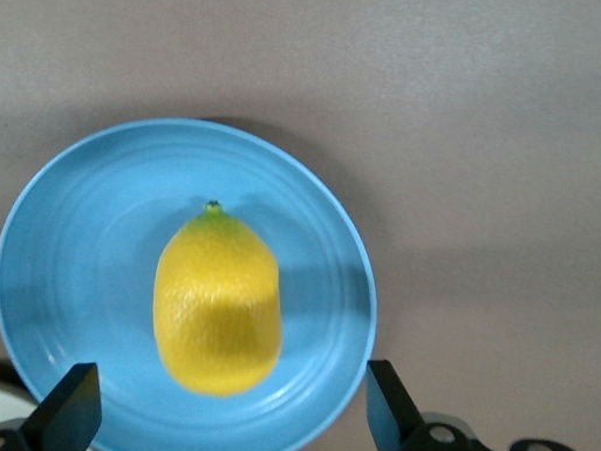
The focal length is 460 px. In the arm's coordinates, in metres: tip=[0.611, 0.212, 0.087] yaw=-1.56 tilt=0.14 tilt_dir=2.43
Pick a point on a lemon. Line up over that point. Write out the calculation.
Lemon: pixel (218, 320)
Spot straight below the gripper: (244, 326)
Error right in the image ≈ -0.011 m
Error up in the image ≈ 0.003 m
Image right, in the arm's axes = (cos(yaw), sin(yaw)) = (cos(-1.56), sin(-1.56)) = (0.011, -1.000)
Image up, in the arm's axes = (-sin(yaw), cos(yaw)) = (1.000, 0.011)
Move = error right × image right + error up × image up = -0.011 × (0.011, -1.000) + 0.003 × (1.000, 0.011) = (0.003, 0.011) m
Target = tip + move = (0.611, 0.212) + (0.003, 0.011) = (0.614, 0.223) m
Distance to move = √(0.003² + 0.011²) = 0.011 m
Lined up to begin with (within 0.02 m)? 0.011 < 0.02, so yes
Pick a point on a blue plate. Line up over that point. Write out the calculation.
Blue plate: pixel (90, 224)
Spot straight below the gripper: (244, 326)
Error right in the image ≈ -0.090 m
Error up in the image ≈ 0.029 m
Image right, in the arm's axes = (cos(yaw), sin(yaw)) = (cos(-1.56), sin(-1.56)) = (0.011, -1.000)
Image up, in the arm's axes = (-sin(yaw), cos(yaw)) = (1.000, 0.011)
Move = error right × image right + error up × image up = -0.090 × (0.011, -1.000) + 0.029 × (1.000, 0.011) = (0.028, 0.090) m
Target = tip + move = (0.611, 0.212) + (0.028, 0.090) = (0.639, 0.302) m
Distance to move = √(0.028² + 0.090²) = 0.094 m
Lined up to begin with (within 0.02 m)? 0.094 ≥ 0.02, so no
